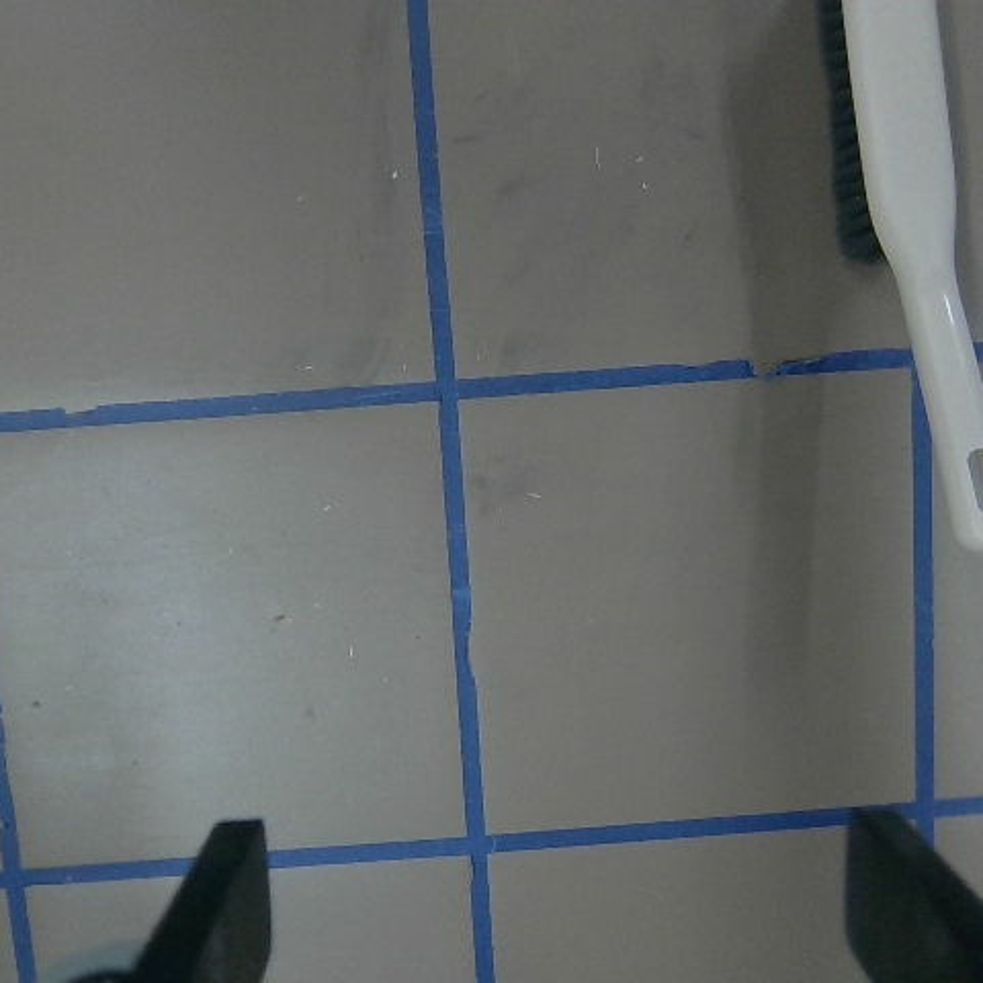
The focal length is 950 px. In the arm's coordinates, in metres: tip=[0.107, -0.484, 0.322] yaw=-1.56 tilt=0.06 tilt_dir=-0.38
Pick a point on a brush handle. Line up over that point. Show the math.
Brush handle: at (895, 62)
Going straight down, the gripper lands at: (494, 578)
Error right in the image ≈ 0.177 m
Error up in the image ≈ 0.228 m
Image right, in the arm's axes = (cos(yaw), sin(yaw)) = (cos(-1.56), sin(-1.56)) = (0.011, -1.000)
Image up, in the arm's axes = (-sin(yaw), cos(yaw)) = (1.000, 0.011)
Move = error right · image right + error up · image up = 0.177 · (0.011, -1.000) + 0.228 · (1.000, 0.011) = (0.230, -0.174) m
Target = tip + move = (0.107, -0.484) + (0.230, -0.174) = (0.337, -0.658) m
Length of the move = √(0.230² + (-0.174)²) = 0.288 m
Already lined up (within 0.02 m)? 0.288 ≥ 0.02, so no
